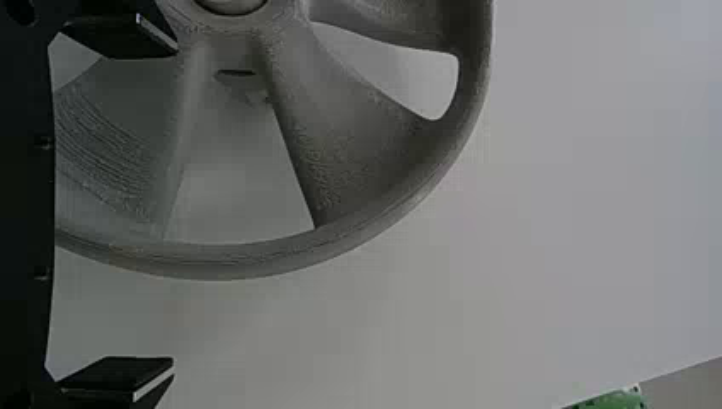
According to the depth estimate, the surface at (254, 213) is 270 millimetres from the camera.
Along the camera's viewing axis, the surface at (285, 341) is 260 millimetres out.
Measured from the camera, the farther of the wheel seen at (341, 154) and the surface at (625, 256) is the surface at (625, 256).
